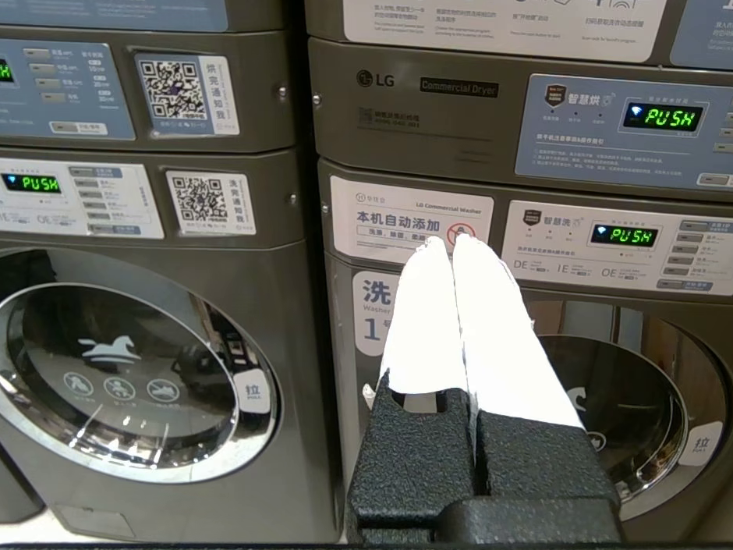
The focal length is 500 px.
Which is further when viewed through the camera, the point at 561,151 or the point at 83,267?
the point at 83,267

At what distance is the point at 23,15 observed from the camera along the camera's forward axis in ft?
1.81

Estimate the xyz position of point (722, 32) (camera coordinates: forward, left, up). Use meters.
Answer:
(0.423, -0.317, 0.216)

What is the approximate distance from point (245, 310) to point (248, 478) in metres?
0.44

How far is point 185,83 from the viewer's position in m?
0.58

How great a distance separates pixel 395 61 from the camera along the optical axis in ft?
1.65

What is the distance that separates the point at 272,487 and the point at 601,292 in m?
0.77

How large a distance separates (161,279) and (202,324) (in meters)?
0.09

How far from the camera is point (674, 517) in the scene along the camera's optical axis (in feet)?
2.91

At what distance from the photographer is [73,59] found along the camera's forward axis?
0.57m

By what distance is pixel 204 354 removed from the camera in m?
0.85

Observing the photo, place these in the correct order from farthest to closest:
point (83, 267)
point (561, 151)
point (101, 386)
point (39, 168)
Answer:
point (101, 386) > point (83, 267) > point (39, 168) > point (561, 151)

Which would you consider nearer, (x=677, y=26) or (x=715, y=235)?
(x=677, y=26)

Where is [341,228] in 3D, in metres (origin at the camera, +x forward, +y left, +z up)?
(0.651, 0.031, 0.059)

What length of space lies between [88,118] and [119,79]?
68mm

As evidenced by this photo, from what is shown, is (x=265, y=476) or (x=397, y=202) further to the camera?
(x=265, y=476)

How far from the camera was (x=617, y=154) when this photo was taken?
19.75 inches

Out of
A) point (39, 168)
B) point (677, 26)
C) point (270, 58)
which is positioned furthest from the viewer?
point (39, 168)

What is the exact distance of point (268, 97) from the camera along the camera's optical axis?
0.59m

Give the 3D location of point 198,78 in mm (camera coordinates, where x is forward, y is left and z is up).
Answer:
(574, 183, 217)

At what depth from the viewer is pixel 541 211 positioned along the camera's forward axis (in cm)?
55.9

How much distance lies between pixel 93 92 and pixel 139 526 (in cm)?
101.0

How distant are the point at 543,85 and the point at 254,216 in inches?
15.37
